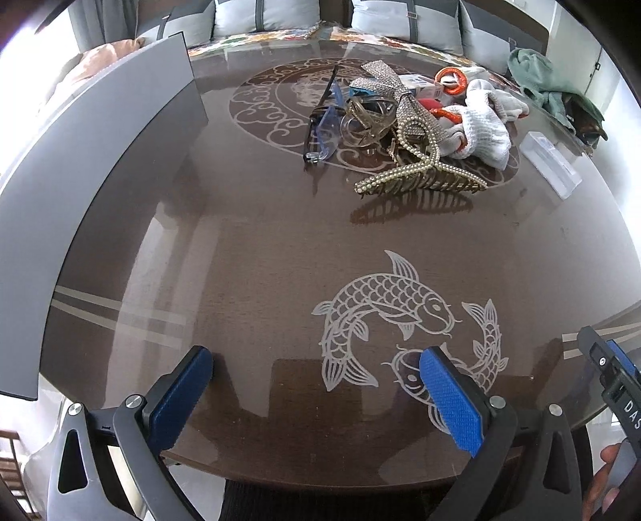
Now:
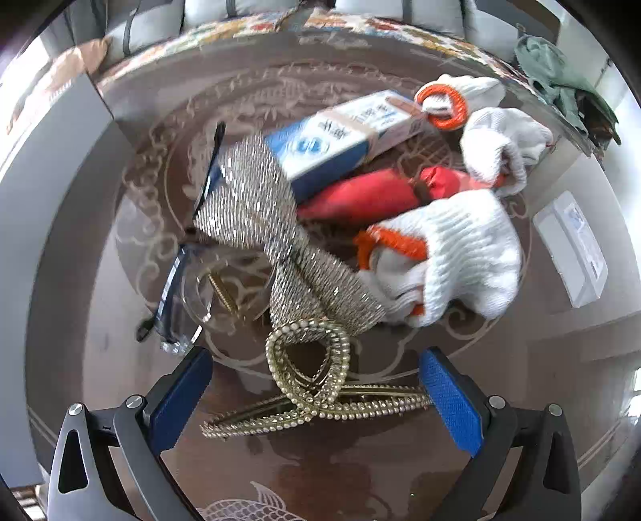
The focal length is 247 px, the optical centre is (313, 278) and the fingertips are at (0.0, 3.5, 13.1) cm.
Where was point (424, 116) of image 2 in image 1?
[442, 87]
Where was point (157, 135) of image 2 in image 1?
[255, 82]
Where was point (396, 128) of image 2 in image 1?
[428, 89]
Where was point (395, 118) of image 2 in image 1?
[426, 84]
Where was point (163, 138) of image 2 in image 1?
[262, 83]
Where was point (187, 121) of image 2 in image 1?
[280, 77]
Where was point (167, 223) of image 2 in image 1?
[289, 114]
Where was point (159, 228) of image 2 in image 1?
[283, 116]
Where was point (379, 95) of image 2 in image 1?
[414, 75]
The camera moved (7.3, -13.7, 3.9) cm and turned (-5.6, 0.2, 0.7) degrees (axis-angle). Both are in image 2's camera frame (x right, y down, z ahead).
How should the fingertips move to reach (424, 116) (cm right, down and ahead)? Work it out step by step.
Match in image 1: (442, 87)
Lens distortion: too large to triangulate
Depth by eye ≈ 14.8 cm
Right of the camera ≈ 8.6 cm
Down from the camera ≈ -12.6 cm
Offset = (right, down, depth) - fingertips = (8.6, -12.6, 14.8) - (0.0, 3.5, 13.1) = (8.6, -16.1, 1.7) cm
If I closed now, would that point be between the fingertips? no
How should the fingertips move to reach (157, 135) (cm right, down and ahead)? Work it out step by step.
Match in image 1: (255, 82)
Lens distortion: too large to triangulate
Depth by eye ≈ 17.5 cm
Right of the camera ≈ -15.3 cm
Down from the camera ≈ -14.0 cm
Offset = (right, down, depth) - fingertips = (-15.3, -14.0, 17.5) - (0.0, 3.5, 13.1) = (-15.3, -17.5, 4.4) cm
If I closed now, would that point be between the fingertips? no
